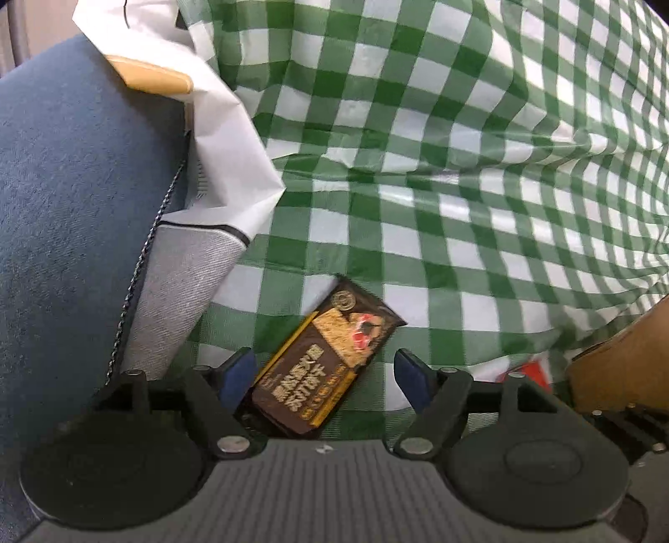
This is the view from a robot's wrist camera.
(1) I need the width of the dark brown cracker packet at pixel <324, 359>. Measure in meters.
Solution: Probably around 0.043 m.
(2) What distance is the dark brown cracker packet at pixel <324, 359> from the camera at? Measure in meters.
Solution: 0.168 m, roughly.
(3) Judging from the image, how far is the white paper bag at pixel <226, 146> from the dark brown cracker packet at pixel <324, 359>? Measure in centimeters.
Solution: Straight line: 13.3 cm.
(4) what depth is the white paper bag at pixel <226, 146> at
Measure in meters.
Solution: 0.161 m, roughly.
